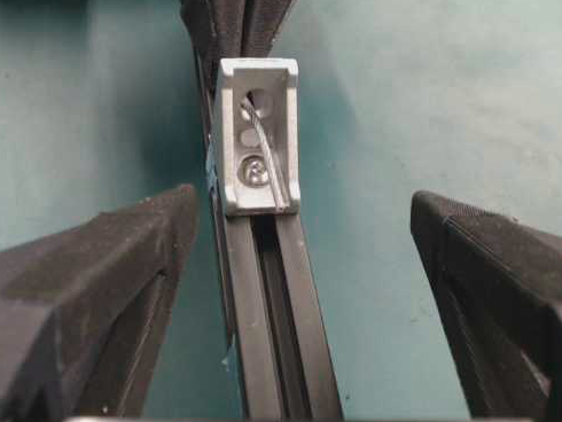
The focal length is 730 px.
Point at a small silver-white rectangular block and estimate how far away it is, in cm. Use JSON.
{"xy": [266, 80], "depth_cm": 18.2}
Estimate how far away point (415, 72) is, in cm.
28.8
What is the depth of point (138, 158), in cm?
23.7
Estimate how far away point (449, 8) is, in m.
0.32
